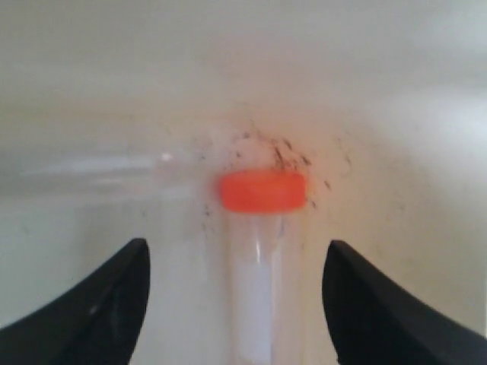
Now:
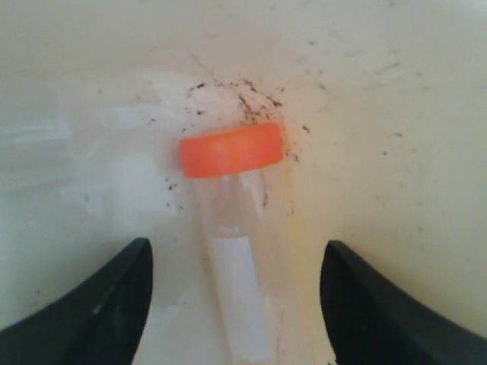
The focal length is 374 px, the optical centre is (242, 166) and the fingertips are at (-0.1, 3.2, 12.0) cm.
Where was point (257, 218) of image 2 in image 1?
[275, 251]
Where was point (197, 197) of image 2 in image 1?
[229, 225]
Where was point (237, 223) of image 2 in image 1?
[259, 253]
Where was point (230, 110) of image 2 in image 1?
[265, 158]
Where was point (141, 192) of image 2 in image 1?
[184, 213]
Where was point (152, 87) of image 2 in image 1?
[207, 132]
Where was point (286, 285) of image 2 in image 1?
[290, 306]
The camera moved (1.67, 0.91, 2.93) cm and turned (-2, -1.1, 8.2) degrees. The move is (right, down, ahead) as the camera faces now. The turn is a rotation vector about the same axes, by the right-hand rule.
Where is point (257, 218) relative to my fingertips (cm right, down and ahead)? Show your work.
Same point in image 1: (275, 251)
Lens distortion: small
Corrected for the turn = (275, 251) rotated by (2, 1.1, -8.2) degrees = (293, 232)
Shift in x = 293 - 257 = 36 px
Pixels from centre = 293 - 242 = 51 px
Depth = (focal length × move right - pixels from centre × move ahead) / shift = (374 × 1.67 - 51 × 2.93) / 36 = (624.58 - 149.43) / 36 = 475.15 / 36 = 13.2 cm
Right of the camera = (x - centre x) × depth / focal length = (257 - 242) × 13.2 / 374 = 0.5 cm
Down from the camera = (y - centre y) × depth / focal length = (218 - 166) × 13.2 / 374 = 1.8 cm
Offset = (right, down, depth) - fingertips = (0.5, 1.8, 13.2) - (-0.1, 3.2, 12.0) = (0.6, -1.4, 1.2) cm
Would closing now pinch that exact spot? no
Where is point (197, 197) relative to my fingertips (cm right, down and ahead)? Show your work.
Same point in image 1: (229, 225)
Lens distortion: small
Corrected for the turn = (229, 225) rotated by (2, 1.1, -8.2) degrees = (244, 212)
Shift in x = 244 - 197 = 47 px
Pixels from centre = 244 - 242 = 2 px
Depth = (focal length × move right - pixels from centre × move ahead) / shift = (374 × 1.67 - 2 × 2.93) / 47 = (624.58 - 5.86) / 47 = 618.72 / 47 = 13.2 cm
Right of the camera = (x - centre x) × depth / focal length = (197 - 242) × 13.2 / 374 = -1.6 cm
Down from the camera = (y - centre y) × depth / focal length = (197 - 166) × 13.2 / 374 = 1.1 cm
Offset = (right, down, depth) - fingertips = (-1.6, 1.1, 13.2) - (-0.1, 3.2, 12.0) = (-1.5, -2.1, 1.2) cm
Would closing now pinch that exact spot? no
